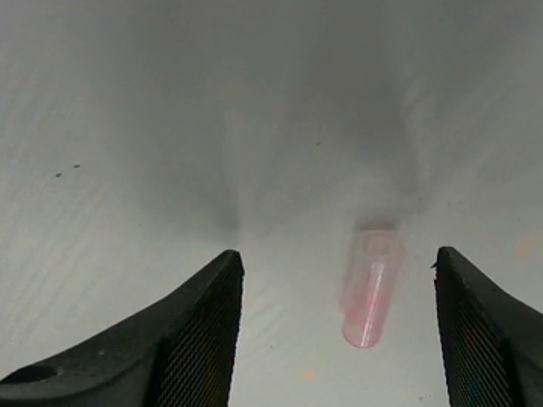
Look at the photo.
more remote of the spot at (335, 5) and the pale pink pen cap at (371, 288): The pale pink pen cap at (371, 288).
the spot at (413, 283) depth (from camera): 0.178 m.
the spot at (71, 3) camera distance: 0.114 m.
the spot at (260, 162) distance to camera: 0.142 m.
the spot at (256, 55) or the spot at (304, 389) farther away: The spot at (304, 389).
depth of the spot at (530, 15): 0.121 m.
